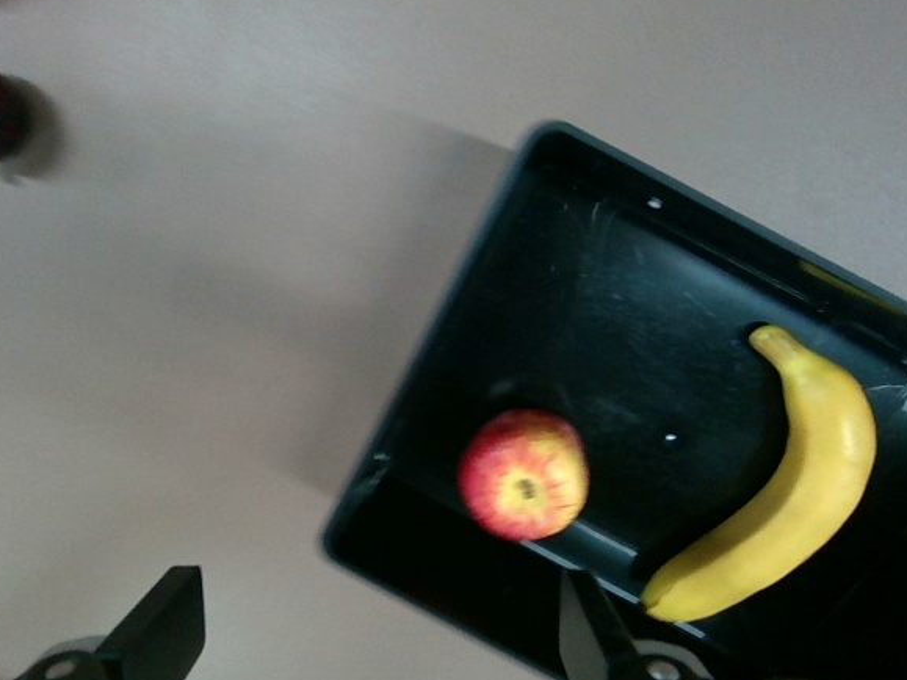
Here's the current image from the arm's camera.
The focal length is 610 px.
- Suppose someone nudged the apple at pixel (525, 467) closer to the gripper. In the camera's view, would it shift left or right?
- Left
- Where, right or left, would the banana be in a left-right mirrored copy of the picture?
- Left
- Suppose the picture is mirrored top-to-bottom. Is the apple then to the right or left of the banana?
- Left
